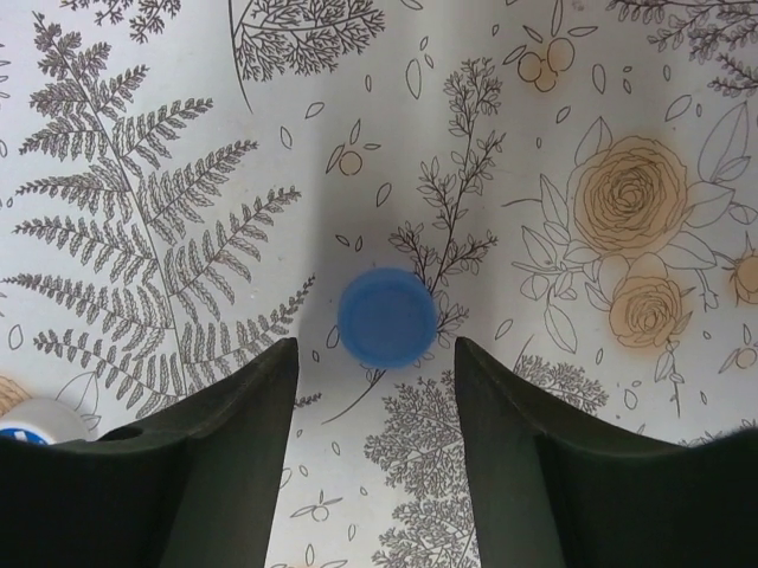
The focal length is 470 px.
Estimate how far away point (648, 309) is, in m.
0.162
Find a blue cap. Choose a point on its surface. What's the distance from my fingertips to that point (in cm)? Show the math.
Where the fingertips would meet: at (375, 349), depth ≈ 14.9 cm
Blue cap: at (387, 317), depth ≈ 14.9 cm
Forward = object depth − fingertip depth = 14.9 − 14.9 = 0.0 cm
Right of the fingertips ≈ 0.4 cm
Down from the fingertips ≈ -1.0 cm
Total distance = √(forward² + right² + down²) = √(0.0² + 0.4² + (-1.0)²) = 1.1 cm
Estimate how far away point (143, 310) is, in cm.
15.7
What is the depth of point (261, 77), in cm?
14.0
